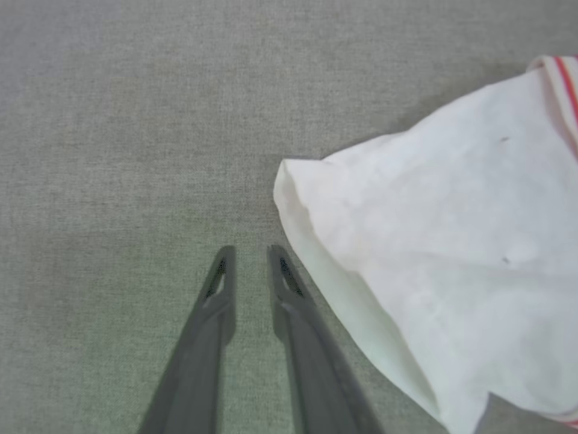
lens-to-pixel column 469, row 160 distance: 5.2 in.
pixel column 201, row 175 camera depth: 5.5 in.
lens-to-pixel column 324, row 170 distance: 5.0 in.
